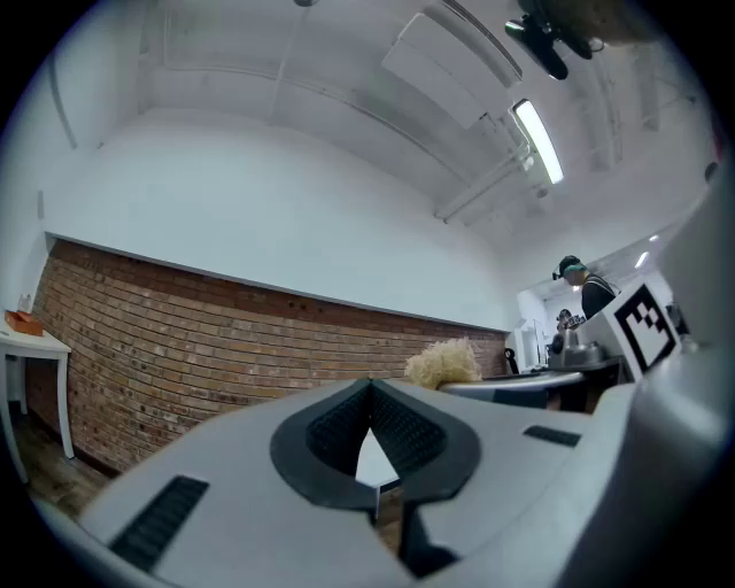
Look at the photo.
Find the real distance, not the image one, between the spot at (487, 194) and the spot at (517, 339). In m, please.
It comes to 2.419 m.

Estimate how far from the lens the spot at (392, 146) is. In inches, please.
The depth is 65.7 in.

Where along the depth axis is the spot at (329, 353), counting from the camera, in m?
Close to 1.092 m.

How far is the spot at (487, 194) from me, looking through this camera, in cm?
I'd say 211.6 cm.

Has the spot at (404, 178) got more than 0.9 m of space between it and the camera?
Yes.

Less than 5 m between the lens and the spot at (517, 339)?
Yes.

